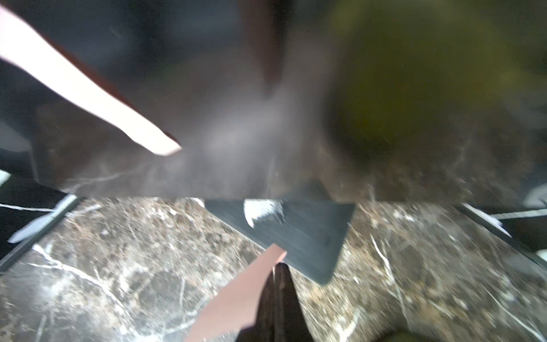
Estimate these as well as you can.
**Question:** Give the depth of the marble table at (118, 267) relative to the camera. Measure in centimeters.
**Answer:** 30.0 centimeters.

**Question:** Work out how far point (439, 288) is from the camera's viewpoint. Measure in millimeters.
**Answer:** 357 millimeters.

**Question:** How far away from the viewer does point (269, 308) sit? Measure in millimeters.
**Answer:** 68 millimeters.

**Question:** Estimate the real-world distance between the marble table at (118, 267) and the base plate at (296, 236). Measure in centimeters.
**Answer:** 28.9 centimeters.

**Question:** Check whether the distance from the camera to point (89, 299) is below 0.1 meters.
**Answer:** No.

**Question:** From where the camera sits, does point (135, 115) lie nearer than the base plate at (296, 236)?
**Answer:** Yes.

